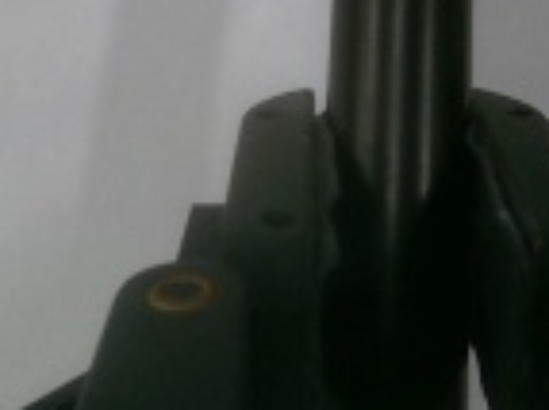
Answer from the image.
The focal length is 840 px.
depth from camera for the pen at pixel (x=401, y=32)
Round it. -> 9 centimetres
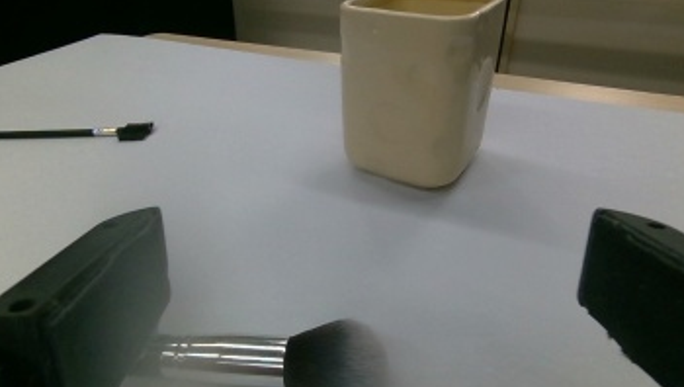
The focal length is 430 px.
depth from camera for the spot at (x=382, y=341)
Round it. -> 19 centimetres
